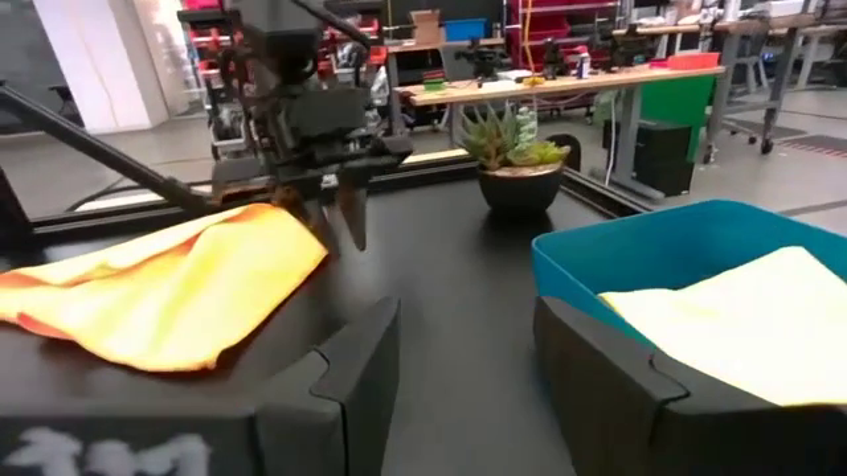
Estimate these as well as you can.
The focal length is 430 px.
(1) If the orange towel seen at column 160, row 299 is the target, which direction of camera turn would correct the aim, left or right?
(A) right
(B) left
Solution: B
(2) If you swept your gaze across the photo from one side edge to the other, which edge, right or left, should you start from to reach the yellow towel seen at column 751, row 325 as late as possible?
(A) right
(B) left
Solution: B
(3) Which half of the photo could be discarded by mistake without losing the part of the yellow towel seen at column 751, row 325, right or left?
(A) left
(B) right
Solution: A
